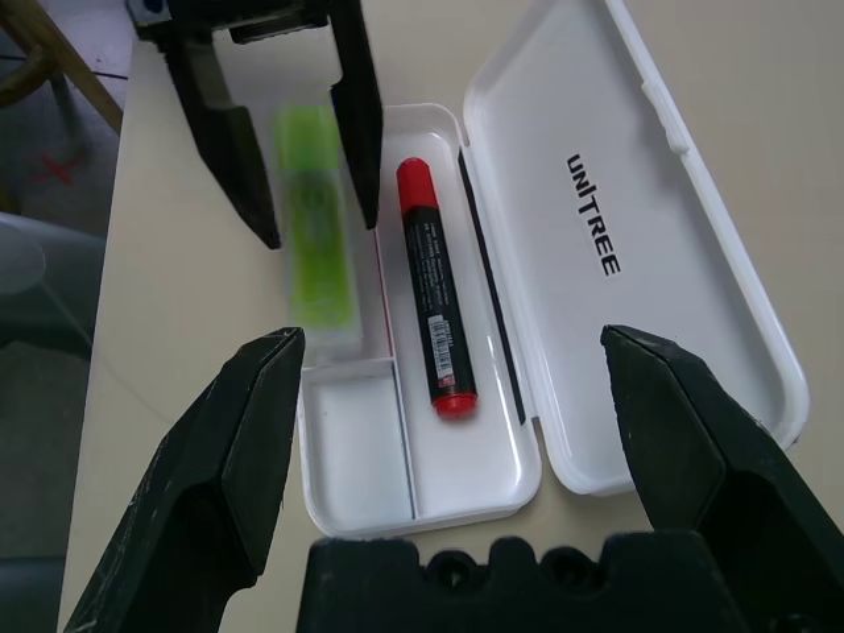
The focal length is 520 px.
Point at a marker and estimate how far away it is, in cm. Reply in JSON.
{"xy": [438, 297], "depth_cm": 21.3}
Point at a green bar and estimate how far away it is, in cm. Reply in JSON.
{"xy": [319, 251], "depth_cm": 20.0}
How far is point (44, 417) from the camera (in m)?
0.947
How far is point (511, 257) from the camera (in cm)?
22.9
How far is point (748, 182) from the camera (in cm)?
27.9
